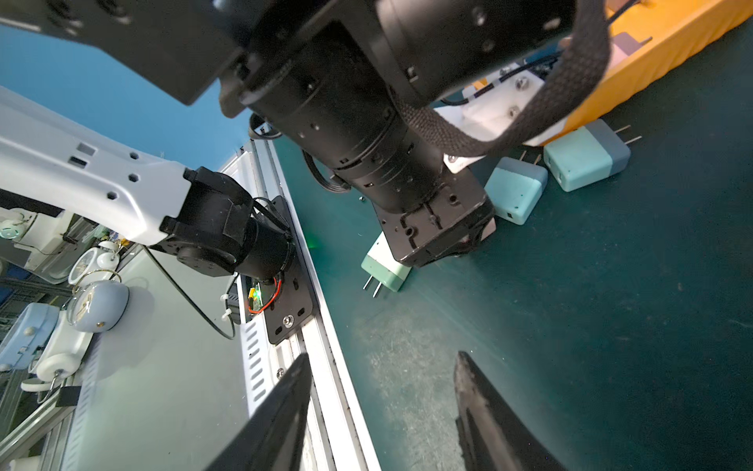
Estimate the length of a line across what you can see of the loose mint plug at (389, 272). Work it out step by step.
Real span ~ 4.5 cm
Edges: (365, 256), (403, 281)
Span in pixels = sqrt((403 - 365)**2 + (281 - 256)**2) = 45 px
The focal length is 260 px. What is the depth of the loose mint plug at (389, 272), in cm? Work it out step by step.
Depth = focal length * real span / span in pixels = 260 * 4.5 / 45 = 26.0 cm
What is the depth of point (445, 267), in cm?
25.8
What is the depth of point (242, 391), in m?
0.31
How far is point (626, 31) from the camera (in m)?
0.27
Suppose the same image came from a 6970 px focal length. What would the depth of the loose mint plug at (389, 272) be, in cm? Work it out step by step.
Depth = focal length * real span / span in pixels = 6970 * 4.5 / 45 = 697.0 cm
